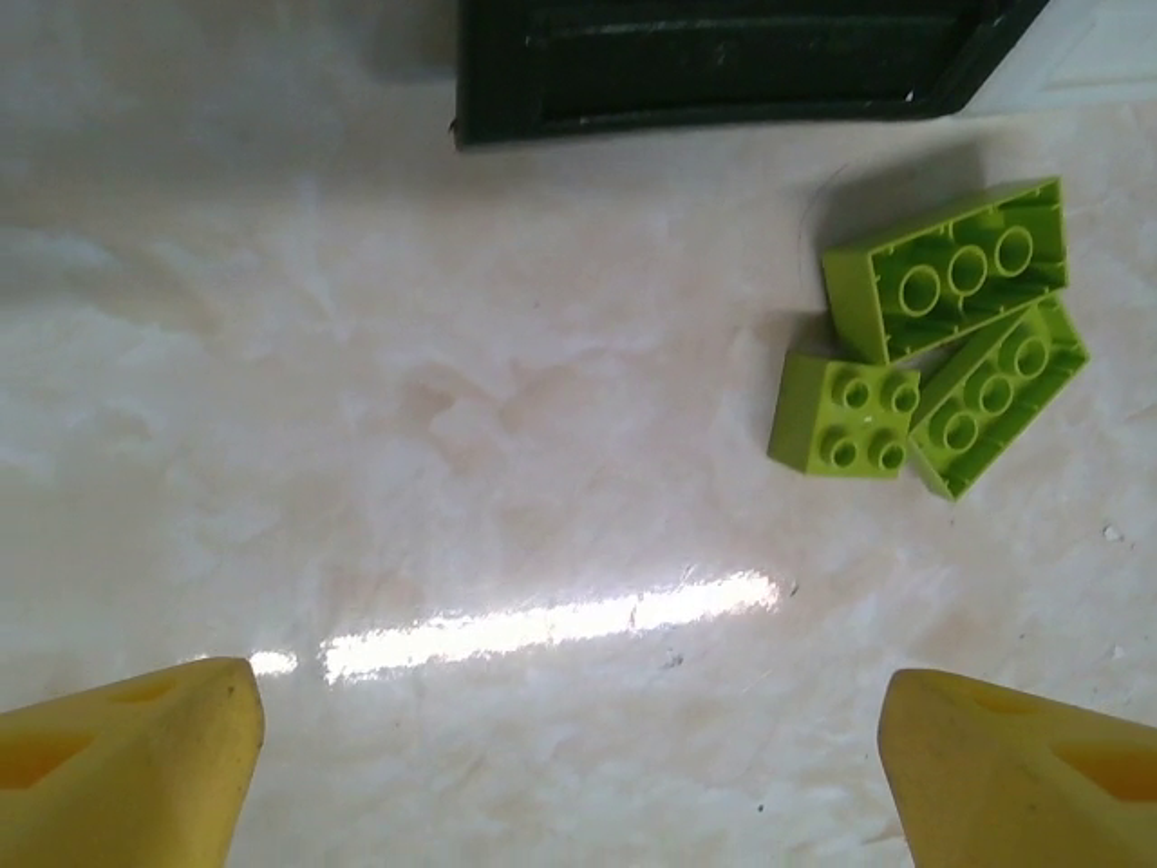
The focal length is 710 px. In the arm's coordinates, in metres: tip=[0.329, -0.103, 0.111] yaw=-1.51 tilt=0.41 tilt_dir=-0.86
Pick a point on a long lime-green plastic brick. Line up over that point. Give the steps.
Long lime-green plastic brick: pixel (933, 279)
Spot straight below the gripper: (448, 498)
Offset right in the picture ≈ 0.126 m
Offset up in the picture ≈ 0.056 m
Picture right, in the arm's axes = (cos(yaw), sin(yaw)) = (cos(-1.51), sin(-1.51)) = (0.061, -0.998)
Picture up, in the arm's axes = (-sin(yaw), cos(yaw)) = (0.998, 0.061)
Move = offset right × picture right + offset up × picture up = 0.126 × (0.061, -0.998) + 0.056 × (0.998, 0.061) = (0.064, -0.122) m
Target = tip + move = (0.329, -0.103) + (0.064, -0.122) = (0.393, -0.225) m
Distance to move = √(0.064² + (-0.122)²) = 0.138 m
Lined up before the move (within 0.02 m)? 0.138 ≥ 0.02, so no
